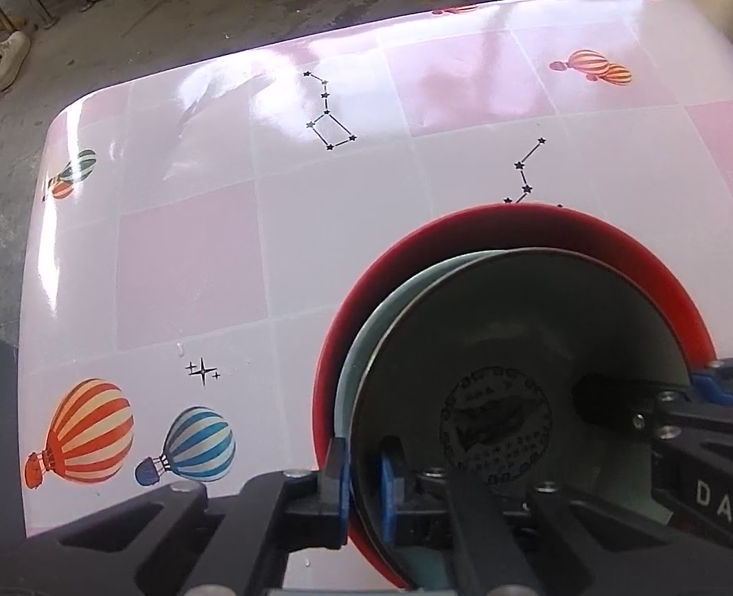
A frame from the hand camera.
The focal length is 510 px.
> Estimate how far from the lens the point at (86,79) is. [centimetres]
119.4 centimetres
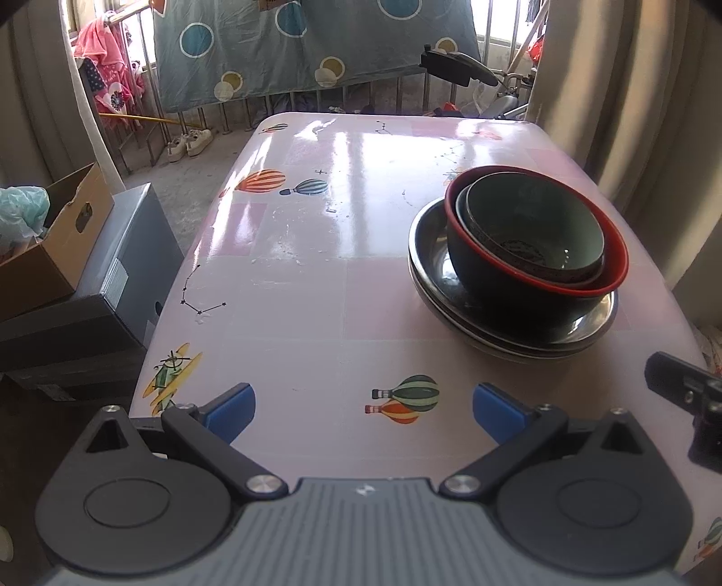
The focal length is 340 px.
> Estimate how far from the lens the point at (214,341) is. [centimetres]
28.8 centimetres
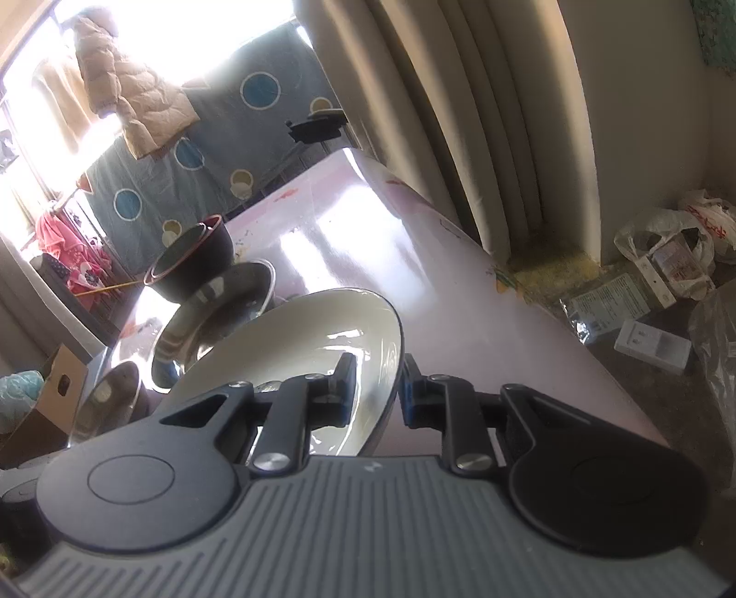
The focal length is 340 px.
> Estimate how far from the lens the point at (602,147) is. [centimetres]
61.3 centimetres
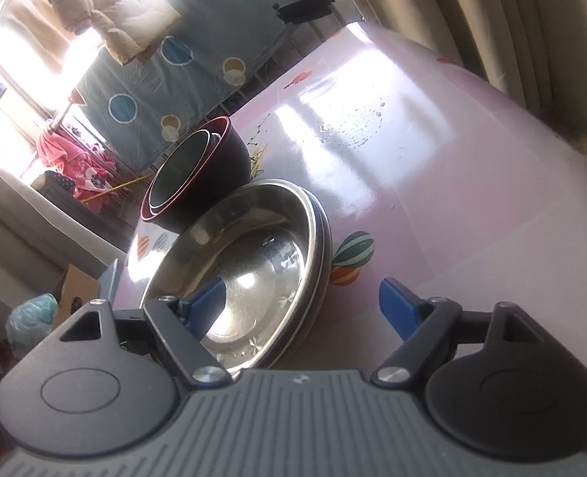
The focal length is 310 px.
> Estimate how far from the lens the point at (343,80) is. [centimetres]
40.4 centimetres
